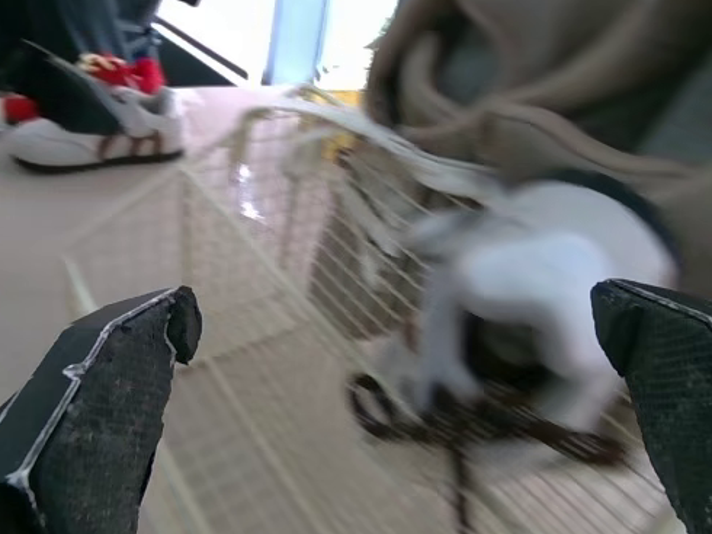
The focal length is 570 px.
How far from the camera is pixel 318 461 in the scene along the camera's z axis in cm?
33.9

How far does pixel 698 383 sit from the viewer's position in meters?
0.077

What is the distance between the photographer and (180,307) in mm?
101

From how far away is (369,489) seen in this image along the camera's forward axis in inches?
13.06

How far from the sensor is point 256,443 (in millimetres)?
339

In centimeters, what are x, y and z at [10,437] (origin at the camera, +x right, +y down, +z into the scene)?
(-3.6, 1.8, 6.0)

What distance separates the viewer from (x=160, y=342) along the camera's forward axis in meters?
0.092

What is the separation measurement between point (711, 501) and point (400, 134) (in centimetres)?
19.5

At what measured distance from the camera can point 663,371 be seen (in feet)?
0.281

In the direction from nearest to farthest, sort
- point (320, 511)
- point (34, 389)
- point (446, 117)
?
1. point (34, 389)
2. point (446, 117)
3. point (320, 511)

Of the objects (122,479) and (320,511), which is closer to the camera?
(122,479)

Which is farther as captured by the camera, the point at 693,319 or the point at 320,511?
the point at 320,511

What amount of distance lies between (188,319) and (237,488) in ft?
0.789

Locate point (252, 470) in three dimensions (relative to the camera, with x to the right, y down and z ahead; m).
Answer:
(-0.059, 0.115, 0.324)

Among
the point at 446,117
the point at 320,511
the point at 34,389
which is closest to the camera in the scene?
the point at 34,389

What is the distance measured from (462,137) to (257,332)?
23.6 centimetres

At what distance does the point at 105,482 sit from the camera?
6.9 centimetres

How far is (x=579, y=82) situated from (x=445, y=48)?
6.4 cm

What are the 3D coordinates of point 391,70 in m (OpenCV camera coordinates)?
(0.015, -0.083, 0.241)

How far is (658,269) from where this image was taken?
0.151 m

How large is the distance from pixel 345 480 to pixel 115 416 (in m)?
0.281

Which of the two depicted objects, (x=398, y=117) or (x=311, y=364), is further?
(x=311, y=364)

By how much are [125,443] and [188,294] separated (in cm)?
3.4
